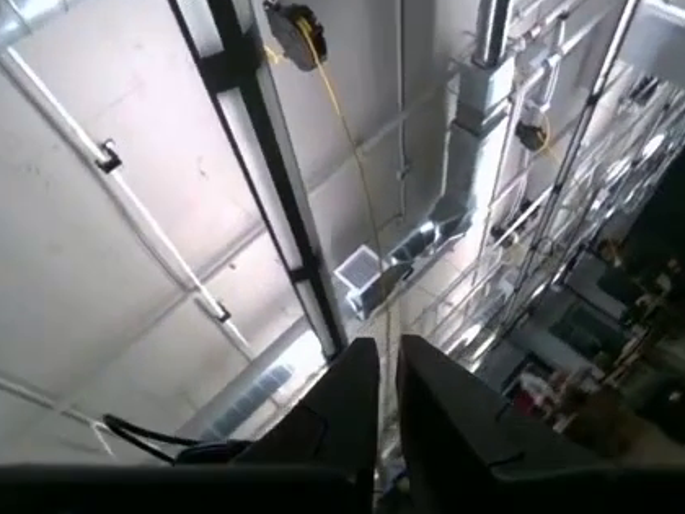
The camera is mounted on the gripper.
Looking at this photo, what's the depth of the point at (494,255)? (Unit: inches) 166.8 inches
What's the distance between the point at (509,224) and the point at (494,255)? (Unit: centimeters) 27.1 centimeters
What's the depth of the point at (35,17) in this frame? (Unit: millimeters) 1129 millimeters
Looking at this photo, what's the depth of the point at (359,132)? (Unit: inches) 97.7 inches
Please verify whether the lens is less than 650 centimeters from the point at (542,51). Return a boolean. true
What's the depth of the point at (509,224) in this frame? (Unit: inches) 163.9 inches
